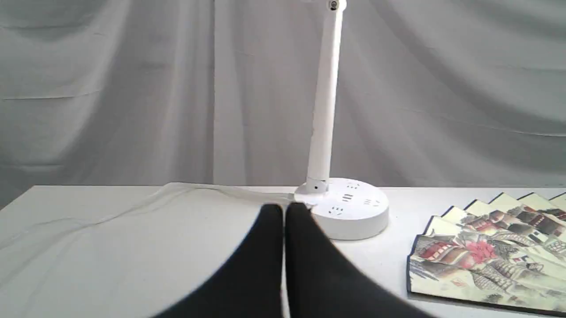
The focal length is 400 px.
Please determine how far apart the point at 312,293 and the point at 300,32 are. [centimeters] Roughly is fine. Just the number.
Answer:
141
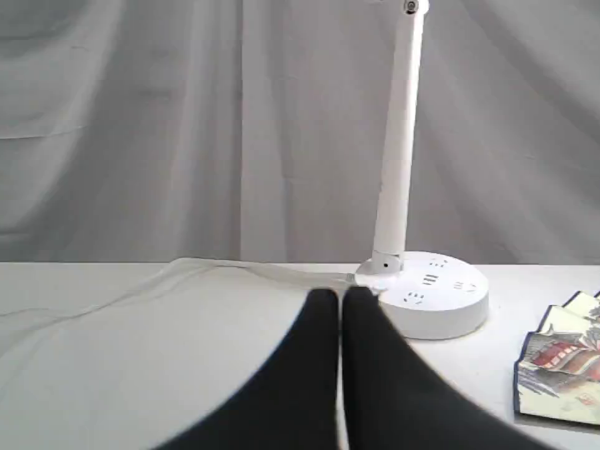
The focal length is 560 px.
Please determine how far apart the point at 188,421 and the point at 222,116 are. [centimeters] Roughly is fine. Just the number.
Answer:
108
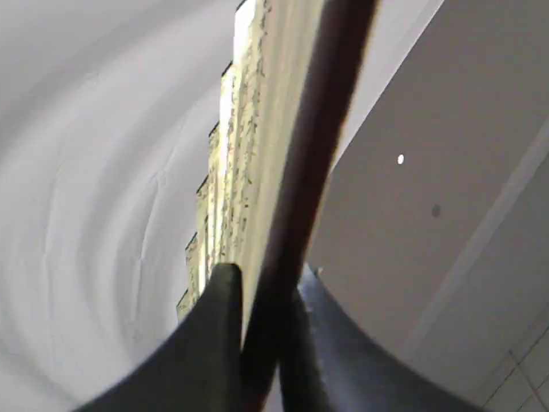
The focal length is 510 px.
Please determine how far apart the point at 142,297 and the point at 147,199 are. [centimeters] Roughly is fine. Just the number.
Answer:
38
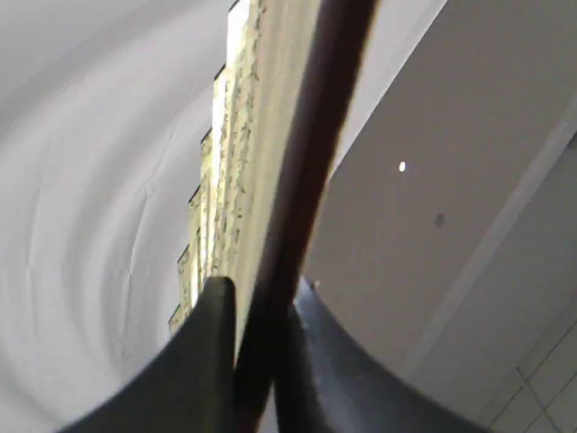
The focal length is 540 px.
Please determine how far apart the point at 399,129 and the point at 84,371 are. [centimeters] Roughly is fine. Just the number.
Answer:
209
